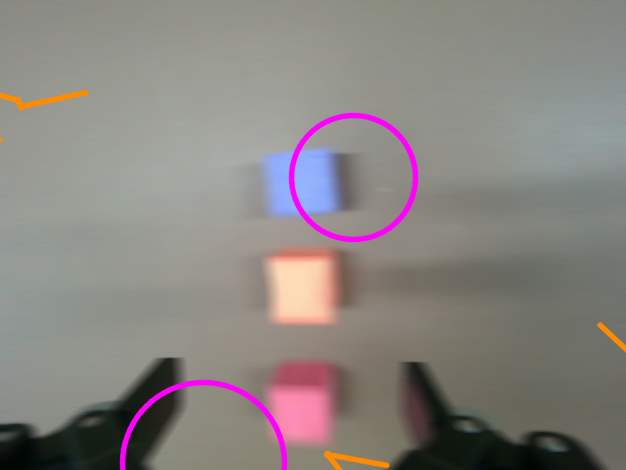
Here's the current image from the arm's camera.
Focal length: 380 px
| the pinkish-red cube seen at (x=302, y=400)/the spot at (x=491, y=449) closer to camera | the spot at (x=491, y=449) |
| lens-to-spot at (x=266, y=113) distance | 41 centimeters |
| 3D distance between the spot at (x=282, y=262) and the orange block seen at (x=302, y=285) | 3 centimeters |
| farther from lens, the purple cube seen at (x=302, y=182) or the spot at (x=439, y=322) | the spot at (x=439, y=322) |
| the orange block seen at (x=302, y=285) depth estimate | 37 centimeters |
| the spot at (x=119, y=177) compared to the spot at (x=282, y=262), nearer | the spot at (x=282, y=262) |
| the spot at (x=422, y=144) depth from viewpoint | 39 centimeters |
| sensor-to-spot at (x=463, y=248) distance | 40 centimeters |
